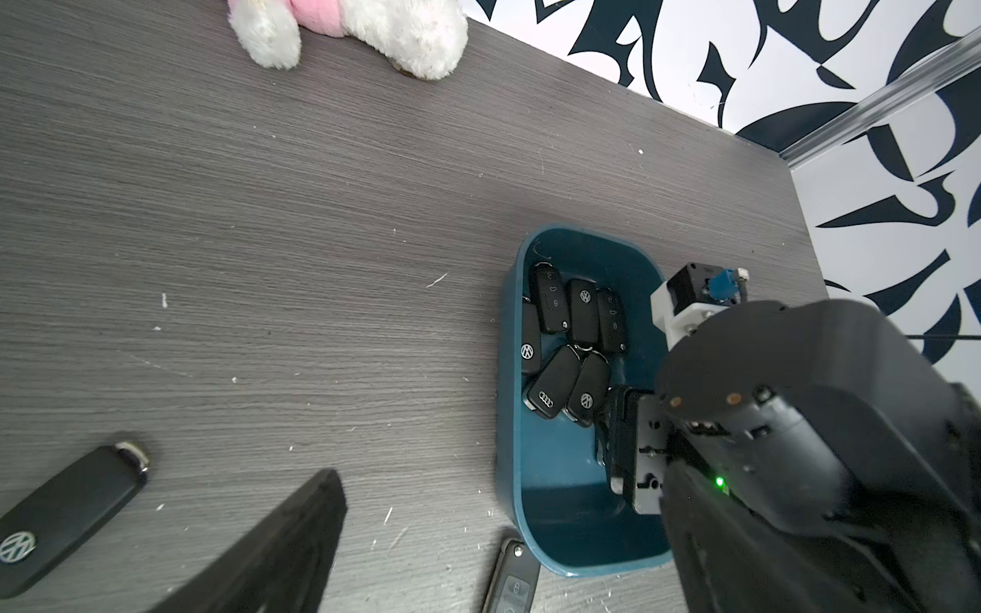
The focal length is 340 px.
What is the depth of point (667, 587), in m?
0.318
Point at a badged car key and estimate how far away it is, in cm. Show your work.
Pixel: (587, 397)
Edges: (577, 424), (602, 357)
Size in pixels = sqrt((602 - 577)**2 + (424 - 357)**2) = 72 px
Real size ~ 6.6 cm
Distance from the camera = focal length * real size / size in pixels = 340 * 6.6 / 72 = 31.2 cm
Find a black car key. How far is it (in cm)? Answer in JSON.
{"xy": [546, 394], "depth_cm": 29.6}
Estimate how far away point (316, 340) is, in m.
0.261
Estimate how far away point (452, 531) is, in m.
0.261
